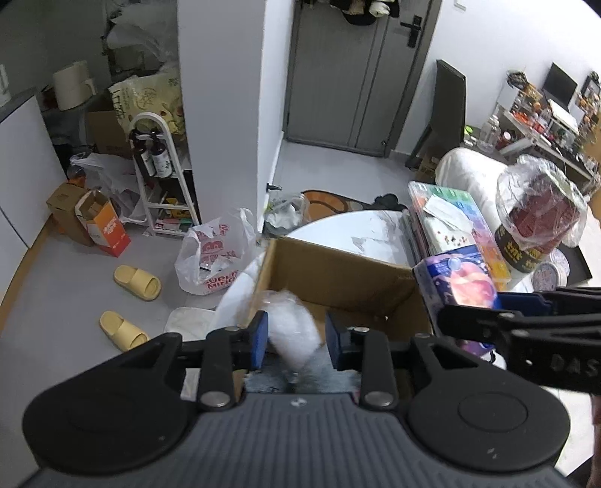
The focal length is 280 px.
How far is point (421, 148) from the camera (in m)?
1.680
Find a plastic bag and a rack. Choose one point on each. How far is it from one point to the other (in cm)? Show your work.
Plastic bag: at (216, 249), depth ≈ 100.4 cm
Rack: at (147, 197), depth ≈ 104.8 cm
Gap across the image ≈ 40.4 cm
Depth gap = 104.8 - 100.4 = 4.4 cm
Total distance = √(gap across the image² + depth gap²) = √(40.4² + 4.4²) = 40.6 cm
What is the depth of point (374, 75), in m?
1.398
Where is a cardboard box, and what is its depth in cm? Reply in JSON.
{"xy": [103, 224], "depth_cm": 96.9}
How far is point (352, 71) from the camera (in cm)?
140.2
